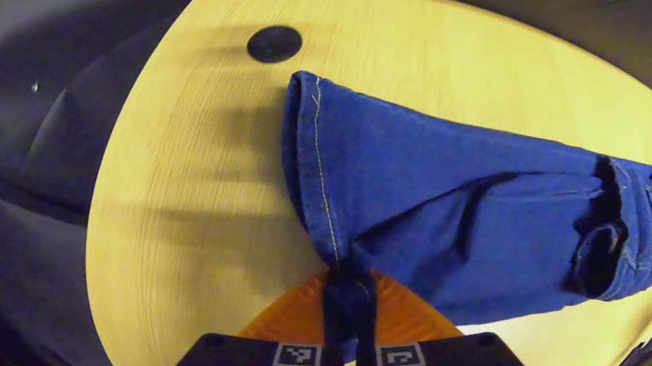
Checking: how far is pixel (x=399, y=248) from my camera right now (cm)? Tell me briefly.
The range from the camera to pixel (x=399, y=248) is 18.0 centimeters.
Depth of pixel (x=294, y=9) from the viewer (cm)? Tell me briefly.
The estimated depth of pixel (x=294, y=9) from the camera is 23.5 centimeters.
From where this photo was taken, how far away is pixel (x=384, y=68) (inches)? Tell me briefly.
Along the camera's viewing axis, pixel (x=384, y=68) is 8.8 inches out.
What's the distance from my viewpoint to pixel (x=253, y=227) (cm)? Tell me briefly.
Pixel (x=253, y=227) lies at roughly 20.2 centimeters from the camera.
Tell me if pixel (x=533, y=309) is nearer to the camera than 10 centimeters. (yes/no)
No
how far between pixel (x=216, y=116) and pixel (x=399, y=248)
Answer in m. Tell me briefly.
Going straight from pixel (x=216, y=116) to pixel (x=399, y=248) covers 0.188 meters.
